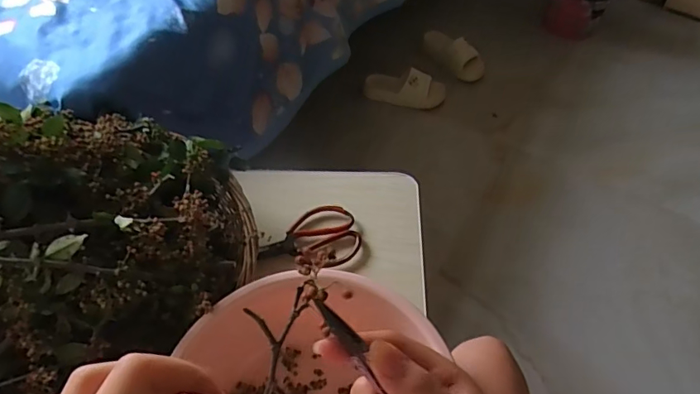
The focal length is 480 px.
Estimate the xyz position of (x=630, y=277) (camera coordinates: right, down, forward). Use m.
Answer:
(0.668, 0.192, 1.135)

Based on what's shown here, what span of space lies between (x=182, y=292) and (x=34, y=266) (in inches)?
6.21

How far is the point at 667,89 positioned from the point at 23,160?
183.2 cm

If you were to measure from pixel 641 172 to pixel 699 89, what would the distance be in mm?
408

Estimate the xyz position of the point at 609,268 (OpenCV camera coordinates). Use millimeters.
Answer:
(626, 173, 1151)

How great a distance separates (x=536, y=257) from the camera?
120.1 cm

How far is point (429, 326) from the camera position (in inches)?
21.40

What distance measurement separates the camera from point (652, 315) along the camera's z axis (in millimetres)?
1106

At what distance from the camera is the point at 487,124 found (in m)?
1.429

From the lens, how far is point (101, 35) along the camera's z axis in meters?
0.798

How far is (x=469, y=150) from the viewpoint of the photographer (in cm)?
133.6

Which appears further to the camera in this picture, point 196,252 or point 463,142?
point 463,142

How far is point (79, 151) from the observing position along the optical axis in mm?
570

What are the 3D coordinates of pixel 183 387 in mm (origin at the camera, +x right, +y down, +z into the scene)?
(-69, 79, 197)

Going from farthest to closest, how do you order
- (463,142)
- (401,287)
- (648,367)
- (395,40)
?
(395,40)
(463,142)
(648,367)
(401,287)

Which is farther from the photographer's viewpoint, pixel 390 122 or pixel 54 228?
pixel 390 122

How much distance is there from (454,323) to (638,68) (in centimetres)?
119.9

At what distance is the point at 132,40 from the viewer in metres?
0.792

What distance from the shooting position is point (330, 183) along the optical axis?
0.777 m

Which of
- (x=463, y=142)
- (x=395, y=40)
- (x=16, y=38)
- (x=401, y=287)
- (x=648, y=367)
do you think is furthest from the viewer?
(x=395, y=40)

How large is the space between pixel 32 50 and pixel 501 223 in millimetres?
1059

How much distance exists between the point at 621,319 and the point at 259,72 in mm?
1009

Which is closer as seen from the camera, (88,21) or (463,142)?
(88,21)
